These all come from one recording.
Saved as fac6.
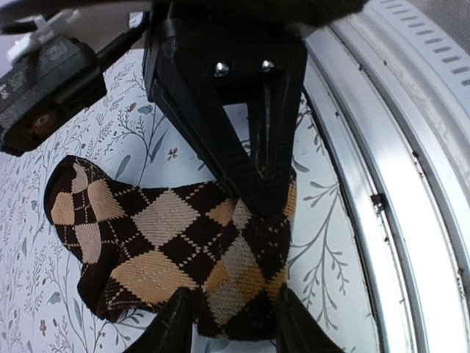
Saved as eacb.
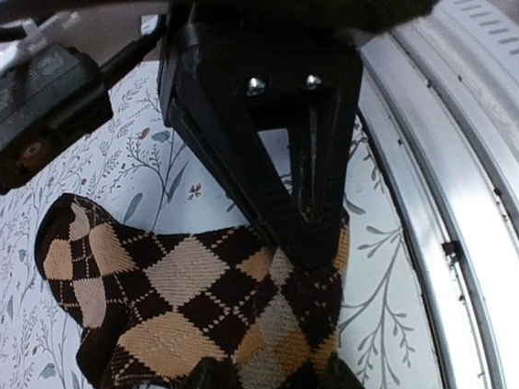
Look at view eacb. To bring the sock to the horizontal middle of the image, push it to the right.
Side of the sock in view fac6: left.
